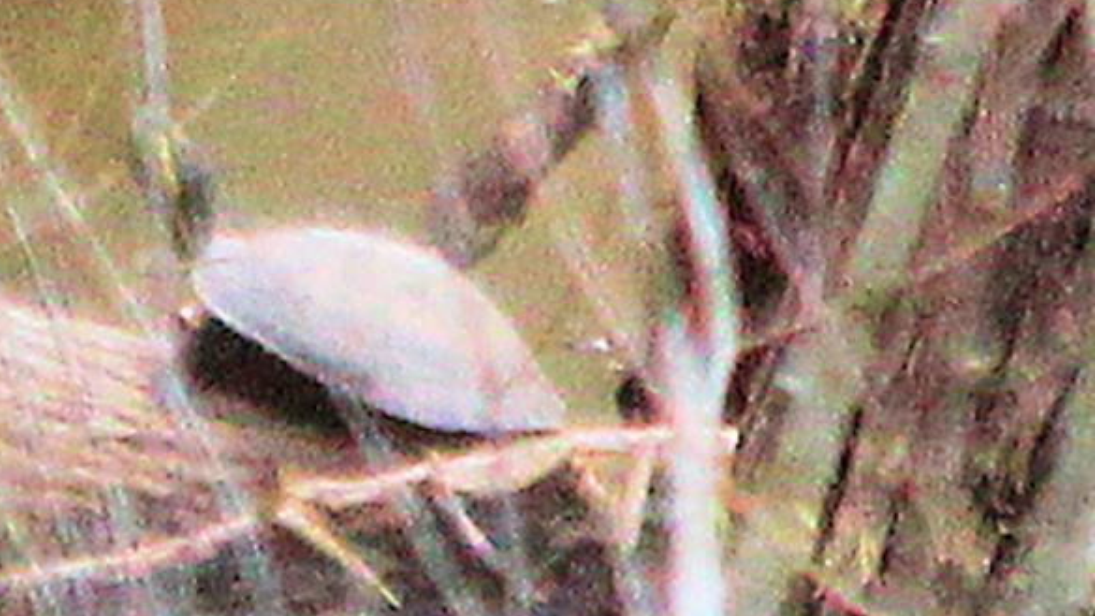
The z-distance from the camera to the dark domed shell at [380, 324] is 5 ft.
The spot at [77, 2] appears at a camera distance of 5 ft.
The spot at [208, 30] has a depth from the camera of 5 ft.
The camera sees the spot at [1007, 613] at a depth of 4 ft.
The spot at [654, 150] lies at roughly 4 ft from the camera.
